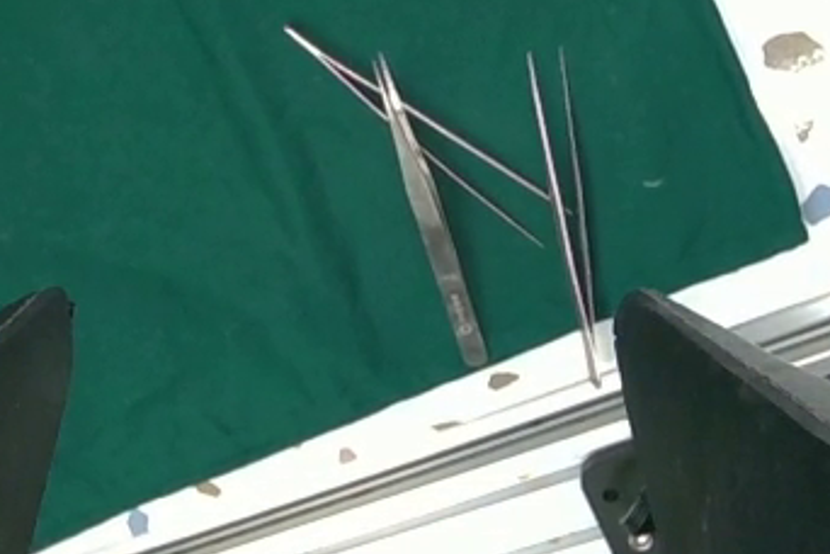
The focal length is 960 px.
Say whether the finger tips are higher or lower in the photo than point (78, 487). higher
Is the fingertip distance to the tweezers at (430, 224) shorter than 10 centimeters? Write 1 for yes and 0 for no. 0
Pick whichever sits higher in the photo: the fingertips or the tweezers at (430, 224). the tweezers at (430, 224)
